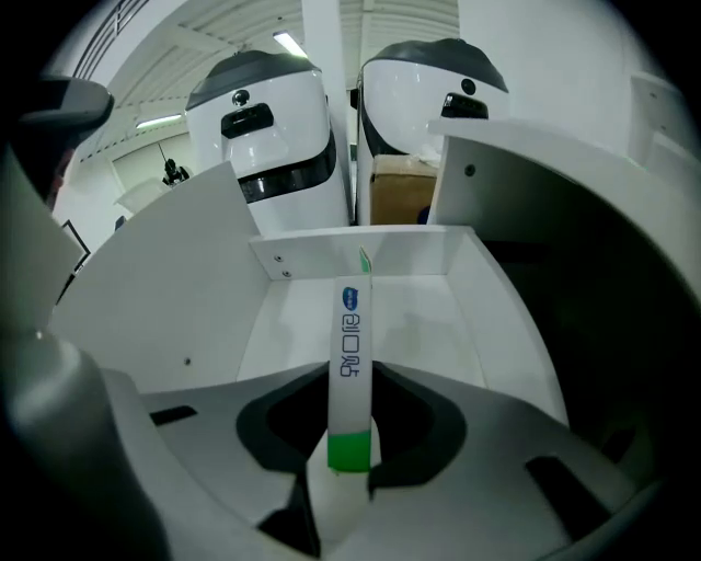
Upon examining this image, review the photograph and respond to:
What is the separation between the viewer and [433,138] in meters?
0.39

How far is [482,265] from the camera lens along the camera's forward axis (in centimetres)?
15.9

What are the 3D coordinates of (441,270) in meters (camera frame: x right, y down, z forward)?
(0.131, -0.015, 0.230)

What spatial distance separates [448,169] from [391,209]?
166 mm

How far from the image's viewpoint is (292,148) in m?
0.44

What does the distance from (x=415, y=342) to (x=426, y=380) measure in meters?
0.12

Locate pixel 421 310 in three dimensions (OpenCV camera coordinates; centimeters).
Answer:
(8.8, 4.0, 20.8)

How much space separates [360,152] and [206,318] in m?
0.75

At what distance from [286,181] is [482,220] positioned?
580mm

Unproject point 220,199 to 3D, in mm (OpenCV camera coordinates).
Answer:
(-155, -93, 151)

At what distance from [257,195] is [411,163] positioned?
513 mm

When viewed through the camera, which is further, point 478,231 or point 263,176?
point 263,176

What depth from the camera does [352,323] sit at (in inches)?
3.86

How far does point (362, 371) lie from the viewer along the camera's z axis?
88 millimetres

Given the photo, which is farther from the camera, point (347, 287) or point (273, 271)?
point (273, 271)

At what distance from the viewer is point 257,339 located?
0.654 ft

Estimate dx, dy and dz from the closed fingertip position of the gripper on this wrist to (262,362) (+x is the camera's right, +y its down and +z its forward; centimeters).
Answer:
(-10.9, 5.1, 7.4)

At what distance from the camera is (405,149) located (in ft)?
1.41

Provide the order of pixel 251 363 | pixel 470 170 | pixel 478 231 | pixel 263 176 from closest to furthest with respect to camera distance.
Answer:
pixel 470 170 < pixel 251 363 < pixel 478 231 < pixel 263 176

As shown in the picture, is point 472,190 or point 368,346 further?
point 472,190

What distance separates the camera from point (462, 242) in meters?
0.19

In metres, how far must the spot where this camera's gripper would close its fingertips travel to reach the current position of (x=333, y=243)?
0.14

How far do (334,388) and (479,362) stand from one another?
0.593ft

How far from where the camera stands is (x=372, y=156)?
1.683ft

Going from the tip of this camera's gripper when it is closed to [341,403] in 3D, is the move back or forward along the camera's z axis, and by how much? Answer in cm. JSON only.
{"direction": "back", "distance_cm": 2.6}

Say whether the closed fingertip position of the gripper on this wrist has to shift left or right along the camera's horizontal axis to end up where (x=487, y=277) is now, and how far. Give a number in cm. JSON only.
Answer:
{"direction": "right", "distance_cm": 15.2}

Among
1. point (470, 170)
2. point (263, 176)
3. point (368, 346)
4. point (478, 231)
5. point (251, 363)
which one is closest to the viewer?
point (368, 346)
